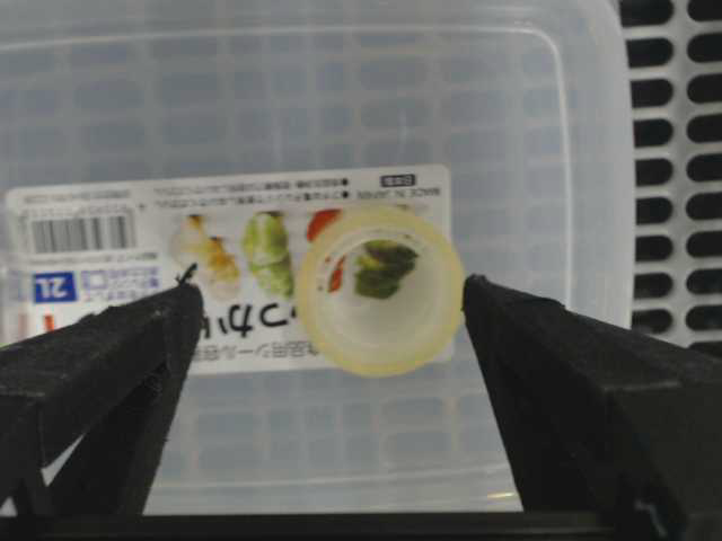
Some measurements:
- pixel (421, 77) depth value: 18.2 cm
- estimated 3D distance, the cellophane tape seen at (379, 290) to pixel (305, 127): 4.6 cm
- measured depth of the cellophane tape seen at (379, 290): 18.9 cm
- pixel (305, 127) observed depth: 18.3 cm
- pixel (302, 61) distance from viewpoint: 18.1 cm
